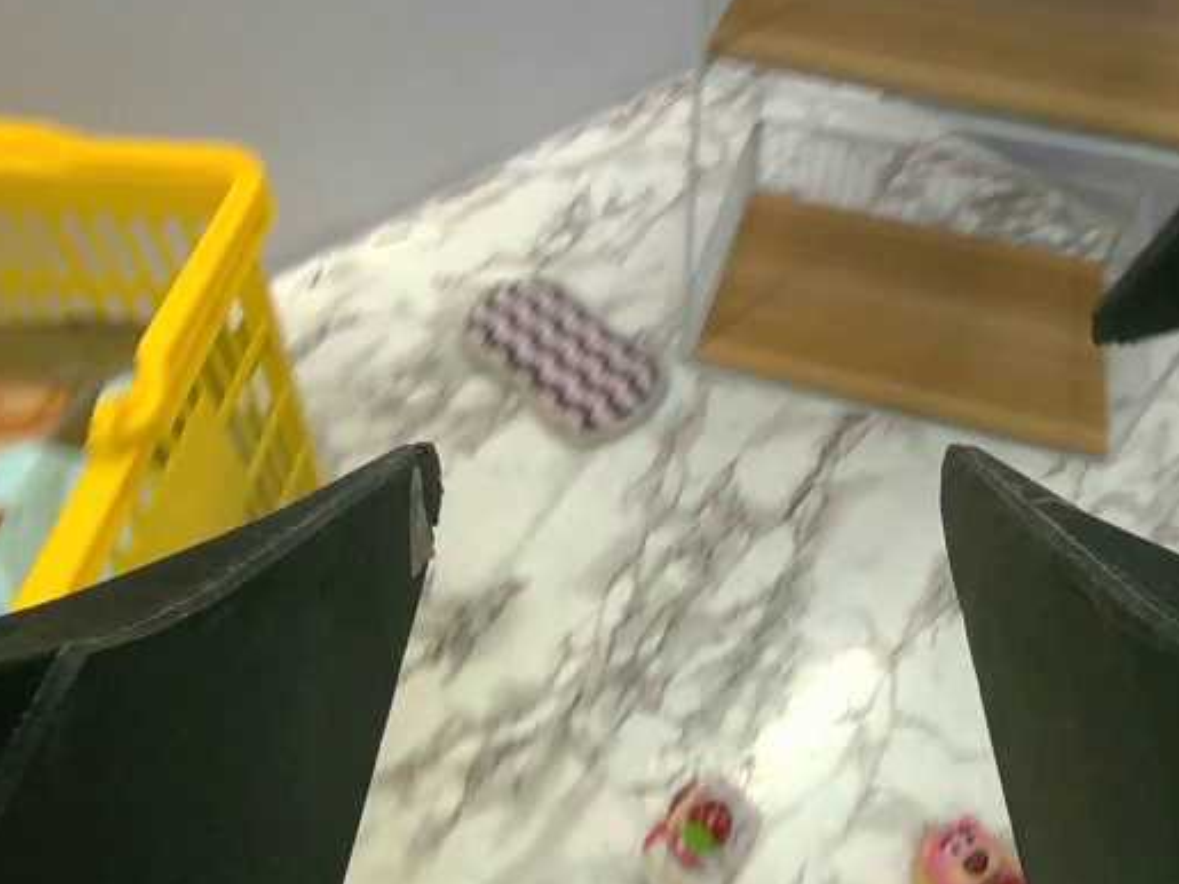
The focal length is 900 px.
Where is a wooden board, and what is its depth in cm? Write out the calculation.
Location: (889, 314)
Opposite edges: (726, 274), (1105, 362)
Size in the image = sqrt((1105 - 726)^2 + (362 - 274)^2) = 389 px
Physical size: about 28.7 cm
Depth = focal length * physical size / size in the image = 900 * 28.7 / 389 = 66.4 cm
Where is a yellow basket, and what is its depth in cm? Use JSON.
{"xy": [106, 230], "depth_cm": 42.1}
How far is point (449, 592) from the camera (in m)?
0.528
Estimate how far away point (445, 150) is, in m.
0.731
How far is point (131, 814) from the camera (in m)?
0.074
